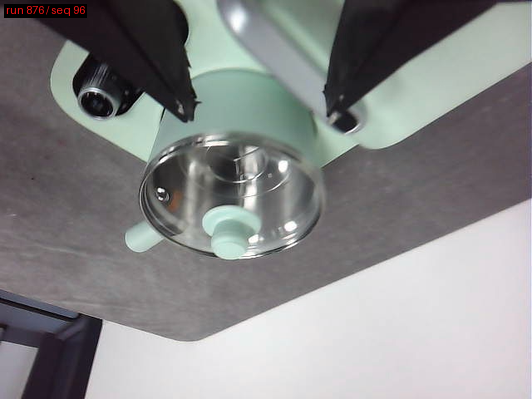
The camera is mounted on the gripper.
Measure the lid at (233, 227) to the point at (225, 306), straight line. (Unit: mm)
The distance is about 561 mm.
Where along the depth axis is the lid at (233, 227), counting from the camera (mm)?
That's 301 mm.
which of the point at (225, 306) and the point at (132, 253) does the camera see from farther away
The point at (225, 306), I'd say.
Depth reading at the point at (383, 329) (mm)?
I'd say 622 mm.
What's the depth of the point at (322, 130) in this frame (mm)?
363 mm from the camera.
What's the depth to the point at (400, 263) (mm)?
Approximately 653 mm.
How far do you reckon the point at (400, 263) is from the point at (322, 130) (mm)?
385 mm
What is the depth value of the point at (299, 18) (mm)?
It's about 257 mm away.
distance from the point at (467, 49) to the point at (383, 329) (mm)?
I'd say 475 mm.
